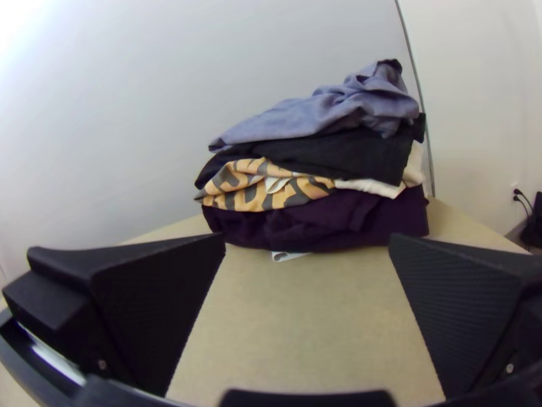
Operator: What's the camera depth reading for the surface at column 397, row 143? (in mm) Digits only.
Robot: 254
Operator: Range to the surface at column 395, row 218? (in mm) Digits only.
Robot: 255
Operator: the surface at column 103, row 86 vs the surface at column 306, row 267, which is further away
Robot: surface at column 103, row 86
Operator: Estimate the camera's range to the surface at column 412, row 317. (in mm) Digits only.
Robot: 187
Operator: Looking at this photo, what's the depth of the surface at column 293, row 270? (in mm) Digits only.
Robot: 308
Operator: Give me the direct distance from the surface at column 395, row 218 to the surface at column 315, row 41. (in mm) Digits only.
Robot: 528
